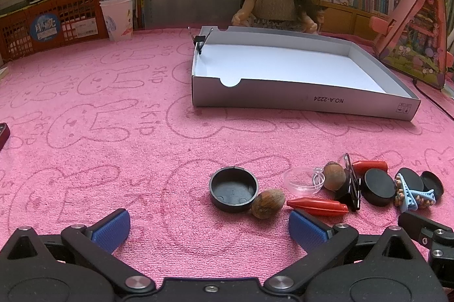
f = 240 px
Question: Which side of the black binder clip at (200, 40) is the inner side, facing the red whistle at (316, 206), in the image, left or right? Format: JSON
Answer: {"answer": "right"}

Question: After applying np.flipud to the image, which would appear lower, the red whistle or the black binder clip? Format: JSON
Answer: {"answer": "the black binder clip"}

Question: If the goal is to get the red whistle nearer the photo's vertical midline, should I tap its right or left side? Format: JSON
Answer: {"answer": "right"}

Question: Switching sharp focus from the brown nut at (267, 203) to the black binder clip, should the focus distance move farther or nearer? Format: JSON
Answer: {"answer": "farther"}

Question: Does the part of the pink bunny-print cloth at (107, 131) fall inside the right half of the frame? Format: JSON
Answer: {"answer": "no"}

